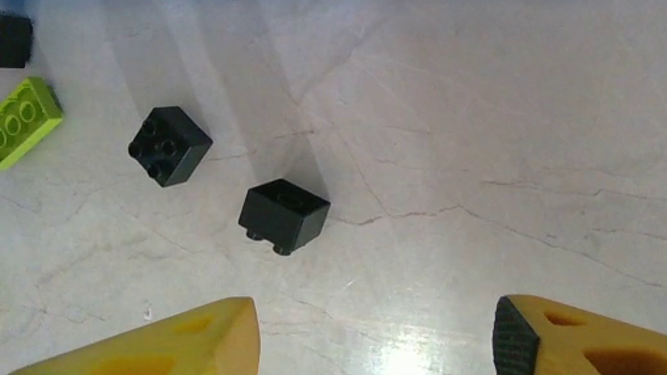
Prompt: how much do we shift the wrist sideways to center the fingers on the lime-green lego at x=29, y=114
No need to be exact.
Response: left: 217 millimeters

Prompt: Give the horizontal offset in the image from the fingertips to the black cube-like brick at x=169, y=144. No need to be exact.
Response: left: 107 millimeters

Prompt: Forward gap along the gripper's axis between gripper tips and the lime-green lego at x=29, y=114? No need to be exact.
Response: 224 millimeters

Prompt: How much more forward travel do the fingers need to be level with the black cube-like brick at x=169, y=144? No need to be exact.
Response: 171 millimeters

